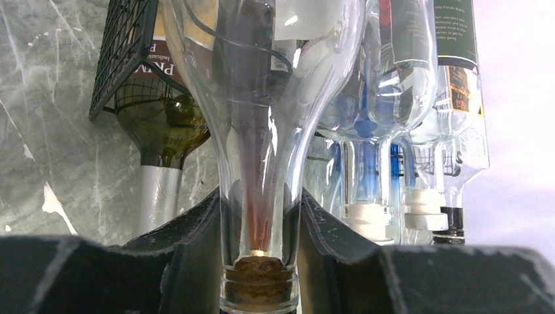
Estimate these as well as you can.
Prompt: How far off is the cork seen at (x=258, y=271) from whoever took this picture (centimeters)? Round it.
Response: 11

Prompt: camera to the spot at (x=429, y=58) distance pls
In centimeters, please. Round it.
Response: 17

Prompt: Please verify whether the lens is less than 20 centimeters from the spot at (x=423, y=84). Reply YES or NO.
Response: YES

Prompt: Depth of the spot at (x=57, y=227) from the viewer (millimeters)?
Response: 199

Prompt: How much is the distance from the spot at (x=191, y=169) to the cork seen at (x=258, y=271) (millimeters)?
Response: 177

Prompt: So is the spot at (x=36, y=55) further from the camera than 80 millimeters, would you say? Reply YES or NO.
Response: YES

